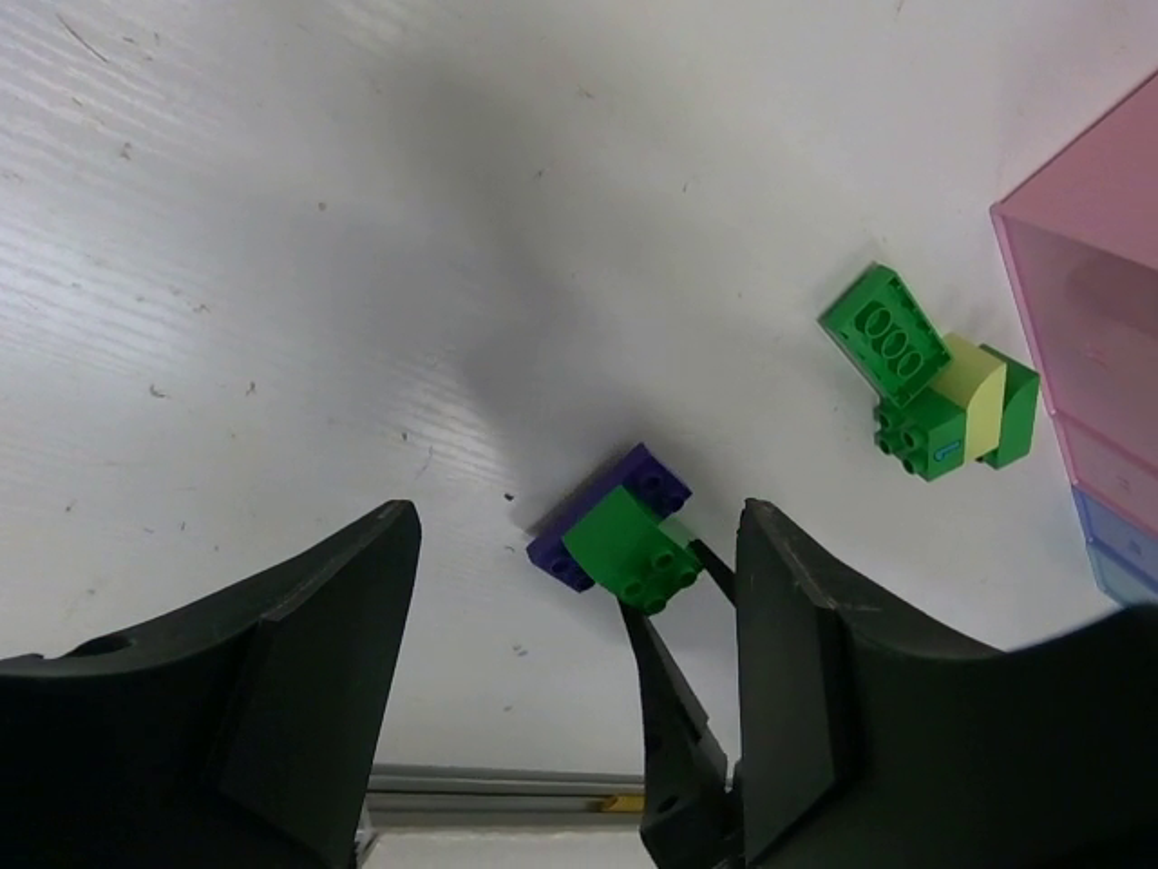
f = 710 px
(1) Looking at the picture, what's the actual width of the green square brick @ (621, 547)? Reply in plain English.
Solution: Close to 3.0 cm.
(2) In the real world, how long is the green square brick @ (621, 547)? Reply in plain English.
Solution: My estimate is 4.7 cm.
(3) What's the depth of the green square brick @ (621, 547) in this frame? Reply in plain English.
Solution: Around 26.8 cm.
